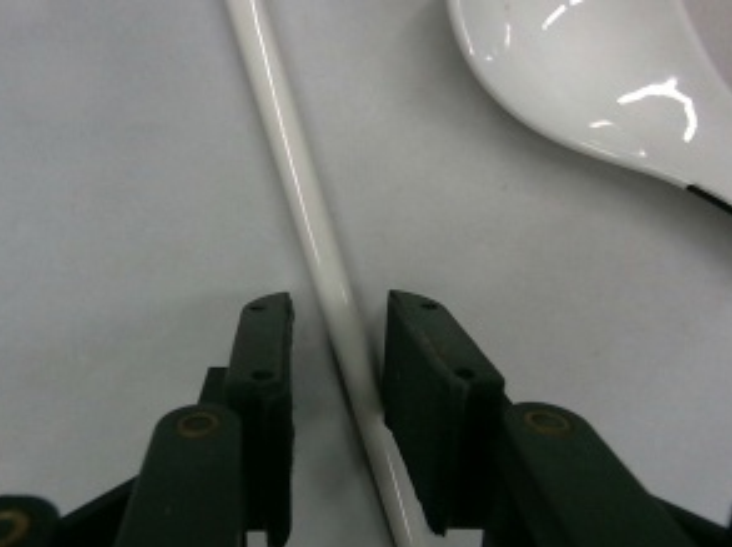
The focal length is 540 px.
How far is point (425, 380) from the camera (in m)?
0.08
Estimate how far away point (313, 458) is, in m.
0.11
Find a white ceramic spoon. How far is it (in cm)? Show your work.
Position in the image: (593, 68)
Opposite edges: (623, 165), (693, 33)
Size in the image = √((693 − 623)² + (165 − 33)²) = 149 px
Actual size ≈ 2.8 cm
Depth = focal length × actual size / size in the image = 540 × 2.8 / 149 = 10.1 cm
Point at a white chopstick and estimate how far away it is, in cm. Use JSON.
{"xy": [288, 133], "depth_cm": 10.8}
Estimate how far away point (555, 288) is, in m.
0.11
